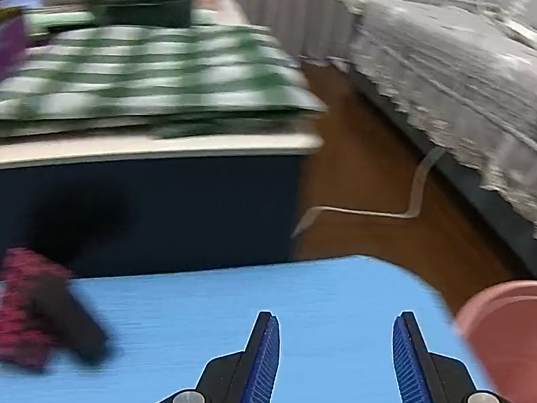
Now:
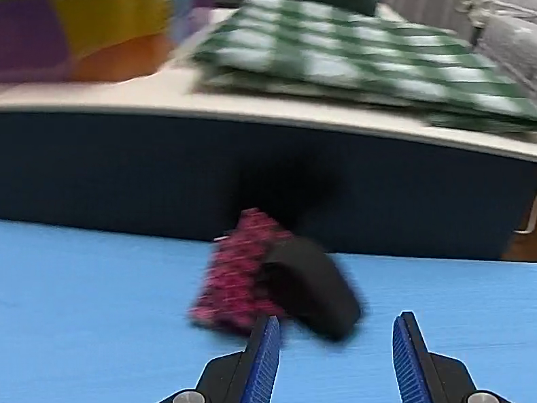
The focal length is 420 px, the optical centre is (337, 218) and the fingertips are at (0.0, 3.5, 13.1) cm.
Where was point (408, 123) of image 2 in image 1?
[140, 141]
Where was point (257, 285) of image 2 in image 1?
[31, 317]
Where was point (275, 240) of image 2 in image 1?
[42, 274]
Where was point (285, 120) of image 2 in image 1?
[28, 162]
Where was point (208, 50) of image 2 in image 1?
out of view
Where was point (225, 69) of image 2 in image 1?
out of view
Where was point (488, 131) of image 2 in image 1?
[230, 131]
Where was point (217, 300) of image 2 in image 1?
out of view
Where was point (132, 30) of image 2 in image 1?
out of view
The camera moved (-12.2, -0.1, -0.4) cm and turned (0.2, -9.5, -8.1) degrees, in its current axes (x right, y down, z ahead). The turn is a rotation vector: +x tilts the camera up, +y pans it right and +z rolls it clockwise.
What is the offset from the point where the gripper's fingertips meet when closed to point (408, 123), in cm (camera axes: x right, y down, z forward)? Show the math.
In image 1: (140, 141)
Lens distortion: too large to triangulate
Estimated depth ≈ 26.3 cm
Right of the camera ≈ 4.5 cm
Down from the camera ≈ -6.1 cm
Offset = (right, down, depth) - fingertips = (4.5, -6.1, 26.3) - (0.0, 3.5, 13.1) = (4.5, -9.6, 13.2) cm
If I closed now, would that point be between the fingertips? no
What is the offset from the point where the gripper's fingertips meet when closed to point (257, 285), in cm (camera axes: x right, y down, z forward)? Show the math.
In image 1: (31, 317)
Lens distortion: too large to triangulate
Estimated depth ≈ 24.6 cm
Right of the camera = (x - centre x) * depth / focal length = (257 - 337) * 24.6 / 420 = -4.7 cm
Down from the camera = (y - centre y) * depth / focal length = (285 - 218) * 24.6 / 420 = 3.9 cm
Offset = (right, down, depth) - fingertips = (-4.7, 3.9, 24.6) - (0.0, 3.5, 13.1) = (-4.7, 0.4, 11.5) cm
If I closed now, would that point be between the fingertips? no
